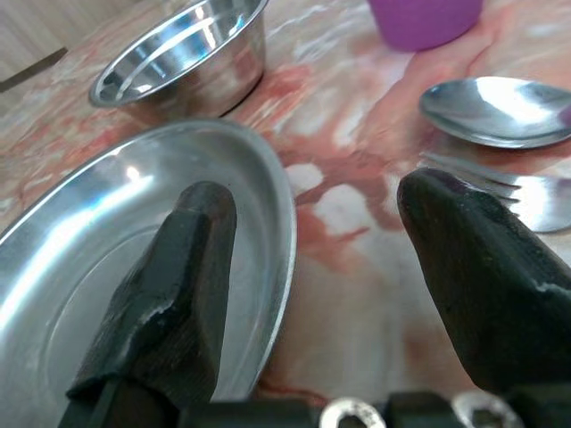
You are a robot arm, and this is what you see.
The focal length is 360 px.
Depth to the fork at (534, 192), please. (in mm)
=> The camera is separated from the fork at (534, 192) by 106 mm.
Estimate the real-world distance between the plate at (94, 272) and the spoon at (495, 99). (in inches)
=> Measured in 3D, the distance from the plate at (94, 272) to the spoon at (495, 99) is 8.0 in.
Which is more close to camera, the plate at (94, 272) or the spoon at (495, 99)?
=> From the camera's viewpoint, the closer of the plate at (94, 272) and the spoon at (495, 99) is the spoon.
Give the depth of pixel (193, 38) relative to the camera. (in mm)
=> The z-distance from the camera to pixel (193, 38) is 273 mm.
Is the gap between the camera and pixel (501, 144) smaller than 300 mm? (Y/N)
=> Y.
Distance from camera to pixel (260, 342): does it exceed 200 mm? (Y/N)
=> N.
